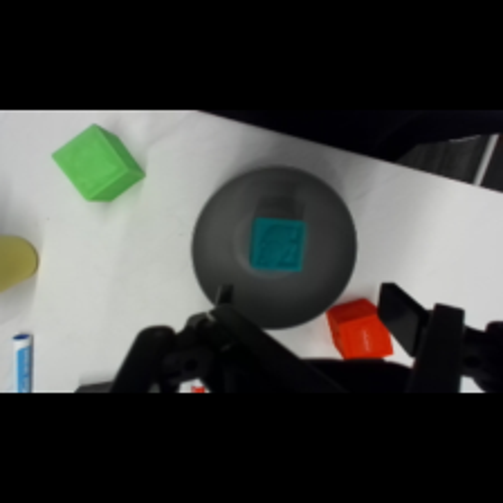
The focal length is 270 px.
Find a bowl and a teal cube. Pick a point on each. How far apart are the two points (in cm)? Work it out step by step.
Bowl: pixel (225, 225), depth ~ 33.2 cm
Teal cube: pixel (277, 245), depth ~ 28.9 cm
Gap across the image ~ 6.5 cm
Depth gap = 33.2 - 28.9 = 4.3 cm
Straight-line distance = sqrt(gap across the image**2 + depth gap**2) = sqrt(6.5**2 + 4.3**2) = 7.8 cm
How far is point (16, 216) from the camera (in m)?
0.331
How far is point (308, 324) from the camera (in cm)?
36.7
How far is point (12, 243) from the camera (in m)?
0.307
